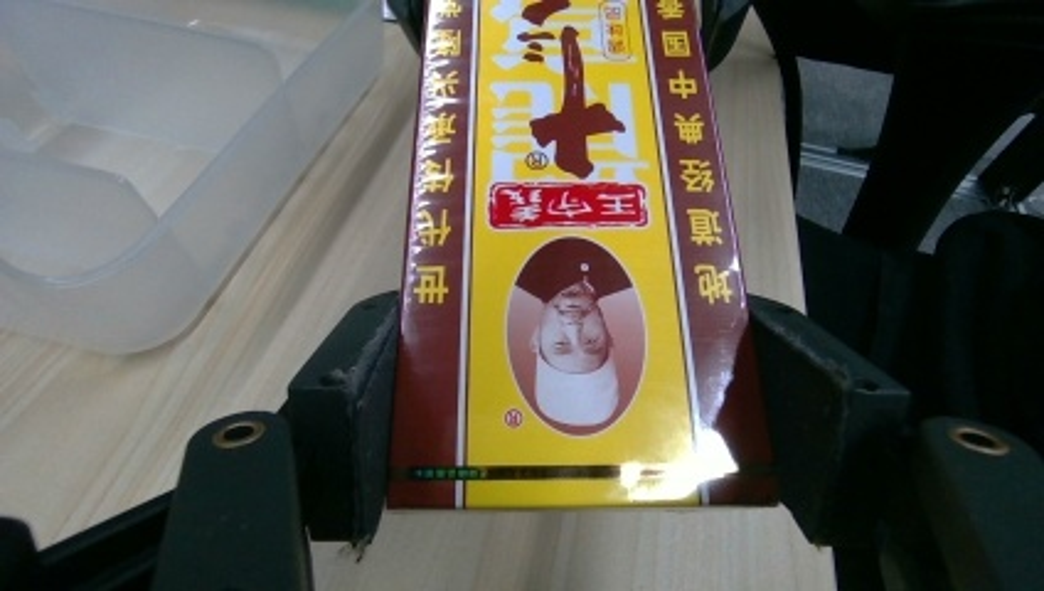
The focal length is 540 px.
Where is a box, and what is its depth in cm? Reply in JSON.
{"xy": [577, 397], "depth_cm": 8.2}
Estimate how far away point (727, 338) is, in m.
0.09
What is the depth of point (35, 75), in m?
0.24
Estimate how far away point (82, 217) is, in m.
0.17
